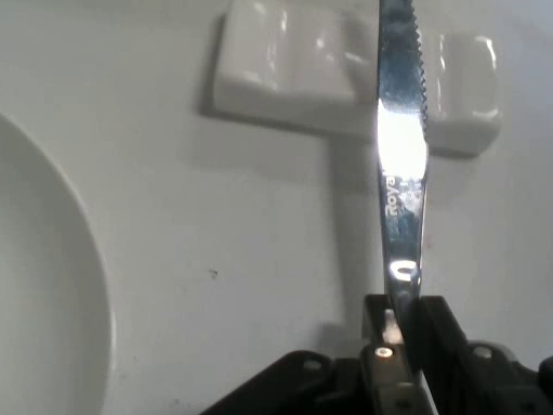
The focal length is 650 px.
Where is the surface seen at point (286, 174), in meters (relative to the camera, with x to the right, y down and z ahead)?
(0.003, -0.011, 0.219)

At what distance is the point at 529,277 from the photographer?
8.64 inches

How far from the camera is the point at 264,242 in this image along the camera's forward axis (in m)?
0.21

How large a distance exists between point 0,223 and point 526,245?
169mm

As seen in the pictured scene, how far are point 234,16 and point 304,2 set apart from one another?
0.04 meters

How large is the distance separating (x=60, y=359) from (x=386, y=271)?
9.5 cm

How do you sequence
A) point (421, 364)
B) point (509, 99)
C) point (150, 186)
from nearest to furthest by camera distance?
point (421, 364) < point (150, 186) < point (509, 99)

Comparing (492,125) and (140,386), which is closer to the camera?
(140,386)

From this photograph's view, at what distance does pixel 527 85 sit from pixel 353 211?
0.09 m

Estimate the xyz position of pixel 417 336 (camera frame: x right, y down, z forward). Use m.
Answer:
(0.038, 0.035, 0.174)

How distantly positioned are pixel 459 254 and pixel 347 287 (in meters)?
0.04

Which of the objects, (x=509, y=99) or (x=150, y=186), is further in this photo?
(x=509, y=99)

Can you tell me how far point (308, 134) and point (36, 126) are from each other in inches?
3.50

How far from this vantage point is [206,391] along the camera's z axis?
19.5 centimetres

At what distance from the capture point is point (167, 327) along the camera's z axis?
19.9cm

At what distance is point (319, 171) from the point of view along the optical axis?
8.70 inches

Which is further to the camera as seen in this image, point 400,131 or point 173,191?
point 173,191

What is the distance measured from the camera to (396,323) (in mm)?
163

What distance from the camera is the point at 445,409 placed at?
0.15m

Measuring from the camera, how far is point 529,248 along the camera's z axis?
0.730 ft

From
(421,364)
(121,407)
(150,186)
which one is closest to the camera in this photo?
(421,364)

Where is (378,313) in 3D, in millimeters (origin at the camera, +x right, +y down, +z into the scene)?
(26, 27, 168)

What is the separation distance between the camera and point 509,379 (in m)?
0.12
